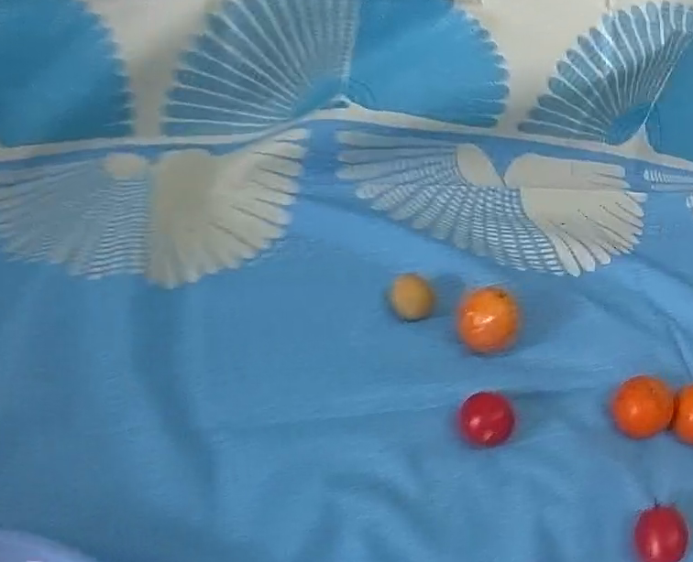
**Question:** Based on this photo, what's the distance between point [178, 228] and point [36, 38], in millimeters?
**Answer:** It's about 195 millimeters.

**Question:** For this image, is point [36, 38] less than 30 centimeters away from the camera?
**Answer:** no

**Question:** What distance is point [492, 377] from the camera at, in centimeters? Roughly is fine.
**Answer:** Looks like 39 centimeters.

